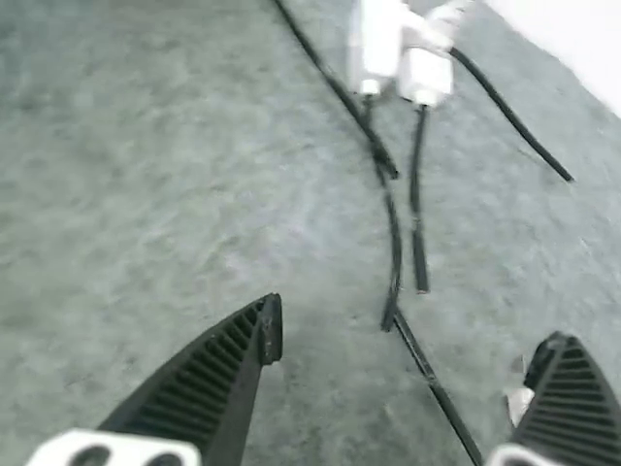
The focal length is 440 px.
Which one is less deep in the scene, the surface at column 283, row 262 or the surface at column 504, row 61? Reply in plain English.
Between the surface at column 283, row 262 and the surface at column 504, row 61, the one more in the foreground is the surface at column 283, row 262.
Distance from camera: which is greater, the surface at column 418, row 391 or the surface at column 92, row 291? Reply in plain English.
Of the surface at column 418, row 391 and the surface at column 92, row 291, the more distant from the viewpoint is the surface at column 418, row 391.
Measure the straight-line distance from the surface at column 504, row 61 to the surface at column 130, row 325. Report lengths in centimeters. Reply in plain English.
The surface at column 504, row 61 and the surface at column 130, row 325 are 29.0 cm apart.
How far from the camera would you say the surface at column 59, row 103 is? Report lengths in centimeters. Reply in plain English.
The photo places the surface at column 59, row 103 at a depth of 17.1 cm.
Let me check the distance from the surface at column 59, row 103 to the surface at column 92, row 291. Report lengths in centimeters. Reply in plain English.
Between the surface at column 59, row 103 and the surface at column 92, row 291, the distance is 7.7 cm.
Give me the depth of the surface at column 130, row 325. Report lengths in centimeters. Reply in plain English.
The surface at column 130, row 325 is at a depth of 15.2 cm.
